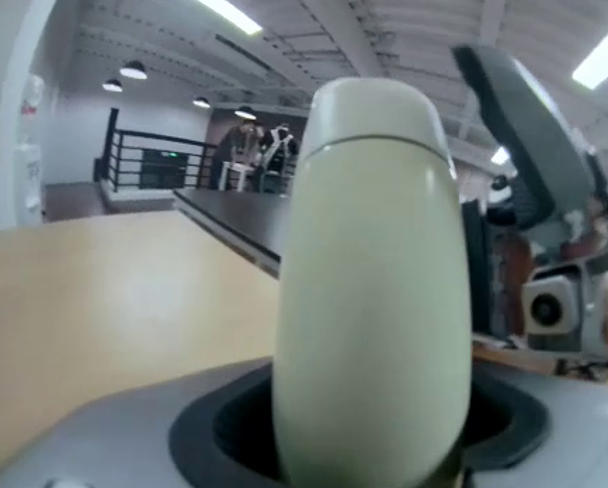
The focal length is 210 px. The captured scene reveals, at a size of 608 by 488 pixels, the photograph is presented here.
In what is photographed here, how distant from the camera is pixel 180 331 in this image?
32.5 centimetres

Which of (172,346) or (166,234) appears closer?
(172,346)

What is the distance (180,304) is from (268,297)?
0.180 metres

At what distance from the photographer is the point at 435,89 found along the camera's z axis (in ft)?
8.413

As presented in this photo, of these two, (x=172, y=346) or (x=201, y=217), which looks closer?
(x=172, y=346)

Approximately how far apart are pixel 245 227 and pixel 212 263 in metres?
0.312

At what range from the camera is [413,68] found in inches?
92.12

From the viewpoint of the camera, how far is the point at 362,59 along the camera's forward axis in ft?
7.403

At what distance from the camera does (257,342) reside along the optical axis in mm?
346

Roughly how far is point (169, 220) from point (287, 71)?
4499 mm

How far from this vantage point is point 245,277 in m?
0.519

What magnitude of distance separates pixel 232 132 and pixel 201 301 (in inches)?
133.84

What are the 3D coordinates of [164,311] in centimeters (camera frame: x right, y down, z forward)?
(-25.1, 11.4, 35.2)

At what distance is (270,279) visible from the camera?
54.2 centimetres

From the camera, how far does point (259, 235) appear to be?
794 mm

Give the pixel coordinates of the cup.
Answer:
[379,322]

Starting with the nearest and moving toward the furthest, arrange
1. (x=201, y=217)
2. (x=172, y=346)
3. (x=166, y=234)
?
(x=172, y=346)
(x=166, y=234)
(x=201, y=217)

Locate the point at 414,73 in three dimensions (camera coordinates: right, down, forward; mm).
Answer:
(1525, -2676, 2454)
